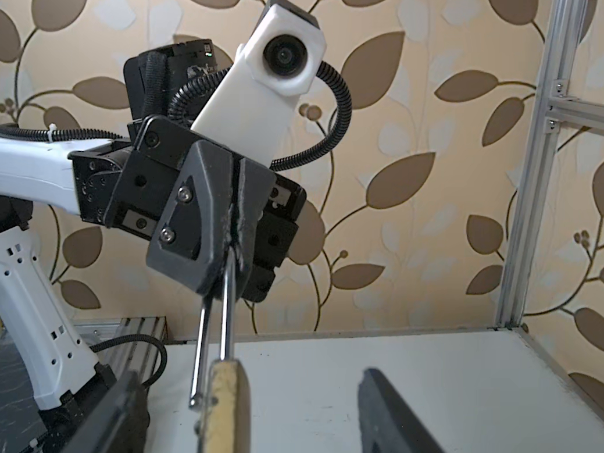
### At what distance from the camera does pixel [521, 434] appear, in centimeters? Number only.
66.8

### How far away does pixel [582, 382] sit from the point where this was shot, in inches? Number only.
30.5

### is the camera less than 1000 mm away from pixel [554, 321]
Yes

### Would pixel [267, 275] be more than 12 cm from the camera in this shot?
Yes

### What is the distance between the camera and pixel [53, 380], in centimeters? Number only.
44.6

